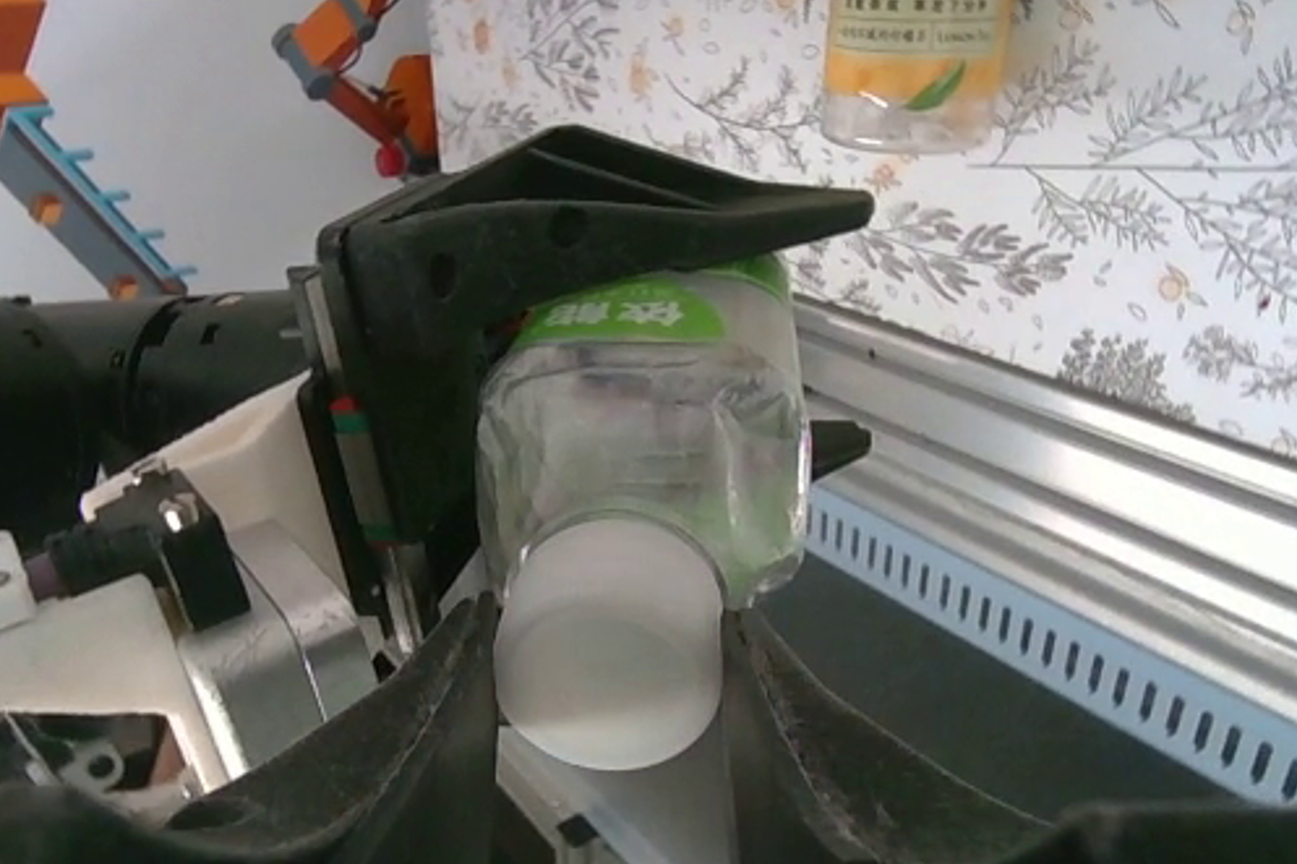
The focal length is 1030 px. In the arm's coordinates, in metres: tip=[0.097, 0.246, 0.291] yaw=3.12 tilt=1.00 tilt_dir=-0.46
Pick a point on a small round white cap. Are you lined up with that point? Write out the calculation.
Small round white cap: pixel (604, 674)
Going straight down, the gripper lands at: (743, 568)
Error right in the picture ≈ 0.012 m (measured in the arm's xy plane; from this camera angle, the point appears left of the landing spot)
Error up in the picture ≈ 0.002 m
Picture right, in the arm's axes = (cos(yaw), sin(yaw)) = (cos(3.12), sin(3.12)) = (-1.000, 0.022)
Picture up, in the arm's axes = (-sin(yaw), cos(yaw)) = (-0.022, -1.000)
Move = error right * picture right + error up * picture up = 0.012 * (-1.000, 0.022) + 0.002 * (-0.022, -1.000) = (-0.012, -0.002) m
New position = tip + move = (0.097, 0.246) + (-0.012, -0.002) = (0.085, 0.244) m
Length of the move = sqrt((-0.012)^2 + (-0.002)^2) = 0.012 m
Lined up (within 0.02 m)? 0.012 < 0.02, so yes
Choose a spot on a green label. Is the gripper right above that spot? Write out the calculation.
Green label: pixel (627, 317)
Going straight down, the gripper lands at: (743, 568)
Error right in the picture ≈ -0.045 m
Error up in the picture ≈ 0.026 m
Picture right, in the arm's axes = (cos(yaw), sin(yaw)) = (cos(3.12), sin(3.12)) = (-1.000, 0.022)
Picture up, in the arm's axes = (-sin(yaw), cos(yaw)) = (-0.022, -1.000)
Move = error right * picture right + error up * picture up = -0.045 * (-1.000, 0.022) + 0.026 * (-0.022, -1.000) = (0.044, -0.027) m
New position = tip + move = (0.097, 0.246) + (0.044, -0.027) = (0.141, 0.219) m
Length of the move = sqrt(0.044^2 + (-0.027)^2) = 0.052 m
Lined up (within 0.02 m)? 0.052 >= 0.02, so no
